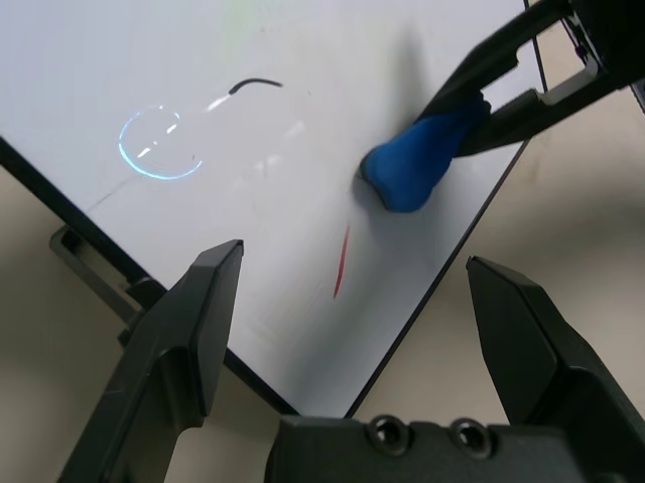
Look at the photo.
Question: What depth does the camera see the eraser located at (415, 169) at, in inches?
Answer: 7.7 inches

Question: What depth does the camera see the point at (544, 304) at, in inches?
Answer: 3.6 inches

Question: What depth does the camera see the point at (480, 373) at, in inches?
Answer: 8.0 inches

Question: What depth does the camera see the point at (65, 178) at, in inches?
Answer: 4.3 inches

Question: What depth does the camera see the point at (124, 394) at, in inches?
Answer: 2.6 inches

